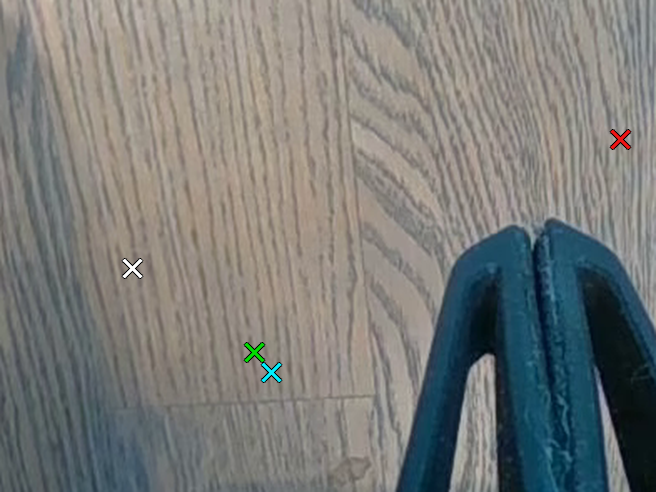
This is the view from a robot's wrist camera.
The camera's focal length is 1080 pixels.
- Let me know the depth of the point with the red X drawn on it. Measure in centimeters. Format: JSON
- {"value_cm": 43.5}
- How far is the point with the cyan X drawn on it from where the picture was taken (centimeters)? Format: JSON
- {"value_cm": 49.3}
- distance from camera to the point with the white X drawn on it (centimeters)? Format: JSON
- {"value_cm": 48.3}
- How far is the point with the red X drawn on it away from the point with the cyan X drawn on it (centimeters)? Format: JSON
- {"value_cm": 18.6}
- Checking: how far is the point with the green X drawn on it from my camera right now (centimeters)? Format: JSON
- {"value_cm": 49.1}
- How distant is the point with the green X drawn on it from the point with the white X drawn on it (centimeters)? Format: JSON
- {"value_cm": 6.5}
